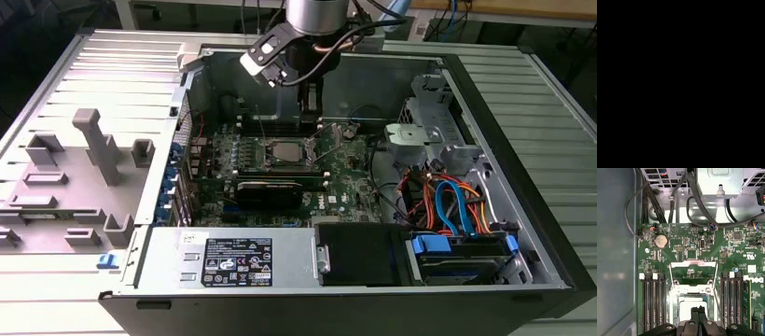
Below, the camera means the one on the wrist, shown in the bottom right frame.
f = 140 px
Is distance camera to the grey case wall at x=606, y=256 smaller than 7 centimeters? No
How much distance separates the camera from point x=713, y=189? Roughly is fine. 14 centimeters
What's the depth of point x=607, y=198 in this frame? Roughly is fine. 16 centimeters
ok so point x=652, y=263 and point x=623, y=283, which one is further away from the camera in this shot Point x=652, y=263
Camera distance of point x=650, y=313? Roughly is fine. 22 centimeters
